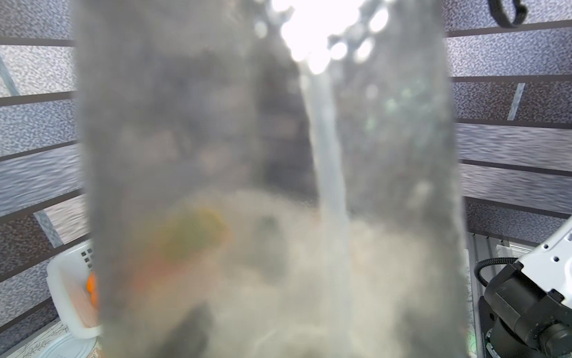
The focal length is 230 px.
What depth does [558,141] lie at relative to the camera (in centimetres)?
44.0

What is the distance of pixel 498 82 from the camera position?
0.460 m

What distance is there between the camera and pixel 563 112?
42.2 cm

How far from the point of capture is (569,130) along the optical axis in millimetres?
426

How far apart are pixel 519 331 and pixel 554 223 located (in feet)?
1.330

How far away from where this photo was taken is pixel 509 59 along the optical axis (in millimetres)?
440

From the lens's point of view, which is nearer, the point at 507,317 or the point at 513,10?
the point at 507,317

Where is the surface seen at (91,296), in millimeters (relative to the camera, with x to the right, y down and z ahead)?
(-384, 218, 485)

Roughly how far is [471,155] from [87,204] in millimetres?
749

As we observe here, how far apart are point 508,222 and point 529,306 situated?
0.378 meters

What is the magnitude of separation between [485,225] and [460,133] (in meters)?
0.244

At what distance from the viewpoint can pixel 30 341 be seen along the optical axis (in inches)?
18.23

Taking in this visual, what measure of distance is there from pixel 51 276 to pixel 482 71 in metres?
0.922

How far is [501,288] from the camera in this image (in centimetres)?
28.7

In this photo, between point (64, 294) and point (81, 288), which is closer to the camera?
point (64, 294)

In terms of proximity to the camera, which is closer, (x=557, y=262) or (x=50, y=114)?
(x=557, y=262)

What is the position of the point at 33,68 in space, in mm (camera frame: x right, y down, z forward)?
(-452, -186, 454)

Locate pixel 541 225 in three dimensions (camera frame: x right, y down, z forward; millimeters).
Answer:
(603, 103, 501)

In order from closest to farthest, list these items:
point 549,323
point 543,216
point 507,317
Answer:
point 549,323 → point 507,317 → point 543,216

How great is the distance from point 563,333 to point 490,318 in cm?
17.1

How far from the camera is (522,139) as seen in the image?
0.470 meters

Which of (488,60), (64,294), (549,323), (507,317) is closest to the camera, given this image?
(549,323)

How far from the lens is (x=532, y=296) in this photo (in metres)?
0.264
